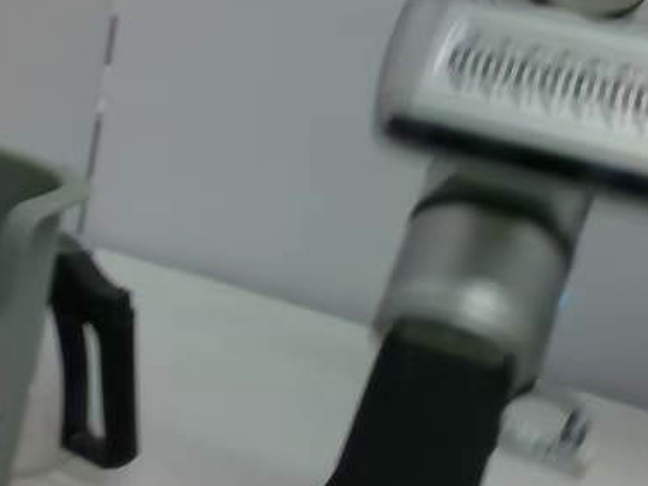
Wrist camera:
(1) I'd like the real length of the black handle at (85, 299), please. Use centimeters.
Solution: 10.6 centimetres
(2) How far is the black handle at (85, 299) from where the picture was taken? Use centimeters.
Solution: 50.8 centimetres
